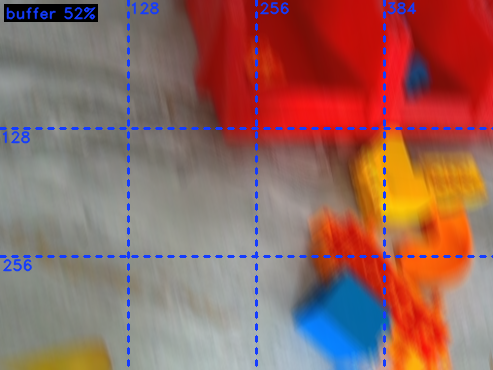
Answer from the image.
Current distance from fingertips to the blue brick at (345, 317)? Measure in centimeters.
11.0 centimeters
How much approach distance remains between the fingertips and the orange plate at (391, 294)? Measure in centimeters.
12.0 centimeters
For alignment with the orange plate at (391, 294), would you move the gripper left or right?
right
